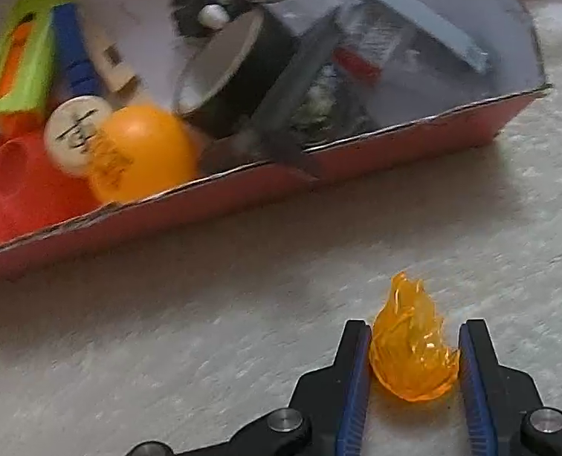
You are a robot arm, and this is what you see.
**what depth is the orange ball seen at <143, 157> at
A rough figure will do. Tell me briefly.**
Estimated at 5 inches.

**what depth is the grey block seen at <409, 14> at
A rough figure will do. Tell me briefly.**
Estimated at 5 inches.

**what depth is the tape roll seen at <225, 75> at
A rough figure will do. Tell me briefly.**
Estimated at 5 inches.

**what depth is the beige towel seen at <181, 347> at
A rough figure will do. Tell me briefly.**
Estimated at 6 inches.

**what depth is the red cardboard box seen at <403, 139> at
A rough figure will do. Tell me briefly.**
Estimated at 5 inches.

